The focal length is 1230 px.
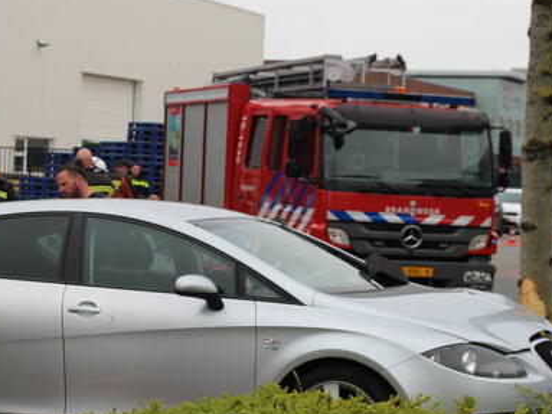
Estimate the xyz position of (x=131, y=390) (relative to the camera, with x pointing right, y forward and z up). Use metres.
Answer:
(-0.73, 6.17, -0.93)

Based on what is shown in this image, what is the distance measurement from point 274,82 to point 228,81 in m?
1.33

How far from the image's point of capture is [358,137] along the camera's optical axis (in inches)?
547

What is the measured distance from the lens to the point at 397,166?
13895 millimetres

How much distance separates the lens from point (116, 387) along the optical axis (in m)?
6.18

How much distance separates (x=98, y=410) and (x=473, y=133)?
8786mm

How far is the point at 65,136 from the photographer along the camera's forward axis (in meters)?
45.7

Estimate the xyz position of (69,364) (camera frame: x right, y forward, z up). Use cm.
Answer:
(-106, 625, -80)

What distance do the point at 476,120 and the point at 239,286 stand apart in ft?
27.7

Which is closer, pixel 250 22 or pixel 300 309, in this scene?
pixel 300 309

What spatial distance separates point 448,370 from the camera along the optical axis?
19.3 ft

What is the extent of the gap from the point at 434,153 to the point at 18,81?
31.5m

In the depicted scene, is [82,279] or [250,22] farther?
[250,22]

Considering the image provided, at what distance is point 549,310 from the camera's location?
10.3 metres

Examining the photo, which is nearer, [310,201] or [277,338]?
[277,338]

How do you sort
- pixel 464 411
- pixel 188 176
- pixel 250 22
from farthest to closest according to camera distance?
pixel 250 22 → pixel 188 176 → pixel 464 411

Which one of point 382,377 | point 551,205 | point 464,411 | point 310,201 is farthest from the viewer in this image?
point 310,201

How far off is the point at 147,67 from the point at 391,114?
3689 cm

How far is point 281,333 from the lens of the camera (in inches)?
239

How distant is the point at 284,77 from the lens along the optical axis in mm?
16315

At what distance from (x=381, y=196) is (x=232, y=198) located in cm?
237

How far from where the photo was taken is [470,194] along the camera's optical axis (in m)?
14.1

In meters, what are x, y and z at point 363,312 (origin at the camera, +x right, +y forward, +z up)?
(0.43, 6.11, -0.52)
